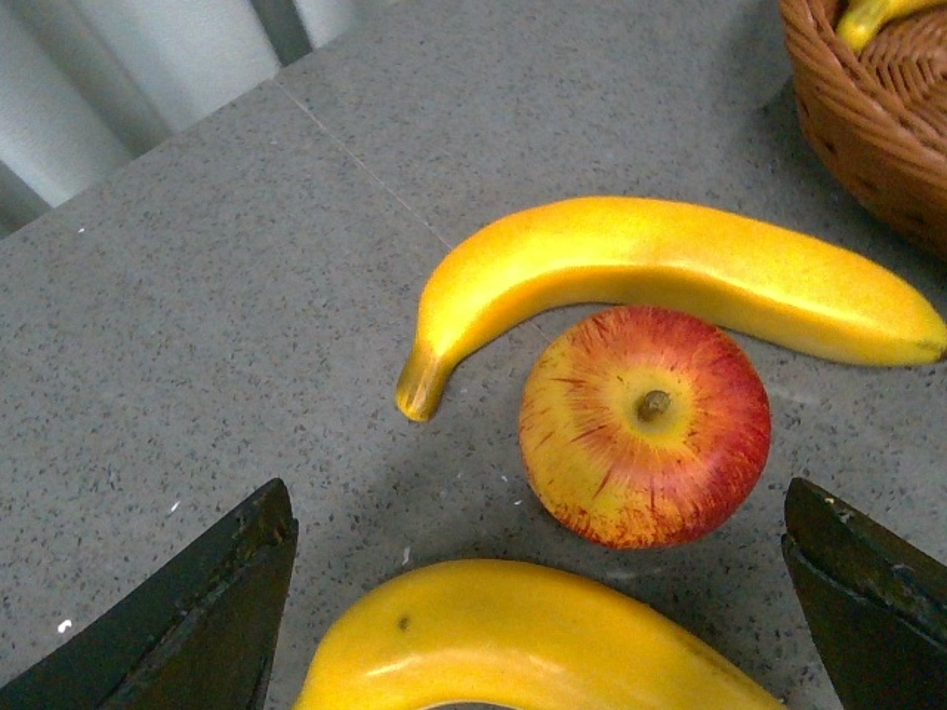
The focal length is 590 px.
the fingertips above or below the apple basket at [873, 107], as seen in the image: Below
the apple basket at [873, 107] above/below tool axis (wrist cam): Up: 0.047 m
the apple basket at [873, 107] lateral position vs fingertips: Right: 0.120 m
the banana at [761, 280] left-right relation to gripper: Right
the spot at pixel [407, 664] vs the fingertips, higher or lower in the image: Lower
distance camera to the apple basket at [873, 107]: 0.188 m
